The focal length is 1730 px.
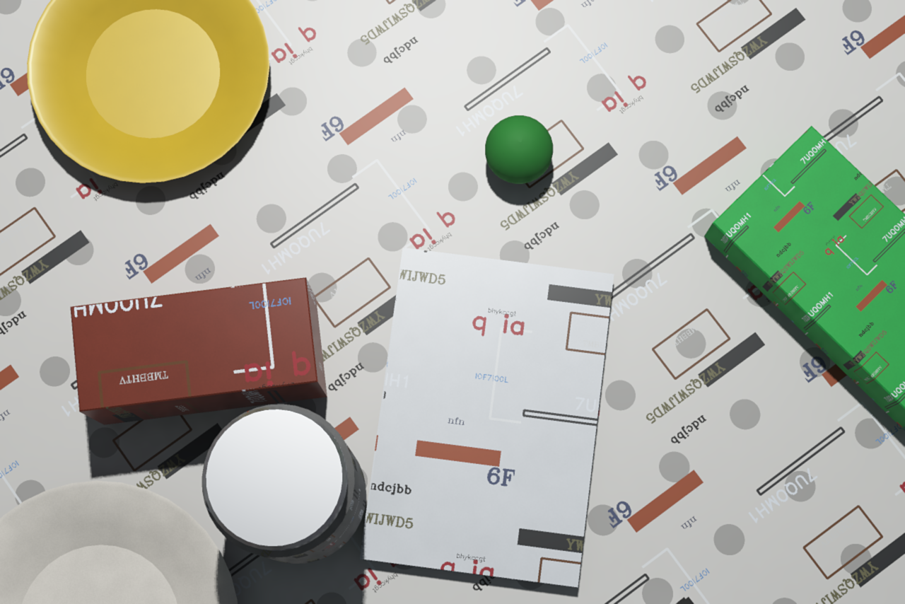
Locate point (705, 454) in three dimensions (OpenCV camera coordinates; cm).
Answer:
(15.6, 9.4, 106.6)

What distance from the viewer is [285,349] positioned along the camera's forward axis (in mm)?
1007

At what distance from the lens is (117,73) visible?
110.8 centimetres

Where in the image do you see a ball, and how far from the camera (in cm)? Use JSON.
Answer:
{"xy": [519, 149], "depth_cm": 105.8}

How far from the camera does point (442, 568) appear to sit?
1.043 meters

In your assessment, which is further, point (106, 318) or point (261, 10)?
point (261, 10)

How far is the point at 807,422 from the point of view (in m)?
1.069

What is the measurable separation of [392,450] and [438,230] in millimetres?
143

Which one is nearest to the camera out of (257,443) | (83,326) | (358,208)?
(257,443)

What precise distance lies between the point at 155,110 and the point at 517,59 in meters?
0.233

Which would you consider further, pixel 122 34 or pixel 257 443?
pixel 122 34

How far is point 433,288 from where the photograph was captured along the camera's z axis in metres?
1.074

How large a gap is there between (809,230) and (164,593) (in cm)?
44.9

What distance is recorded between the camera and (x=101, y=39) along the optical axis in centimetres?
111.2

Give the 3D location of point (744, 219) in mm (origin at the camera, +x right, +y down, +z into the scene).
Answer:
(178, -50, 1052)

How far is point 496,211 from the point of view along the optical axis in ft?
3.590

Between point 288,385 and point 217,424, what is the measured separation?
88 mm

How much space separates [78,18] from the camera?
3.628 ft

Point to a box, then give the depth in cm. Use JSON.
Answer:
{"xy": [198, 351], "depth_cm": 100.7}
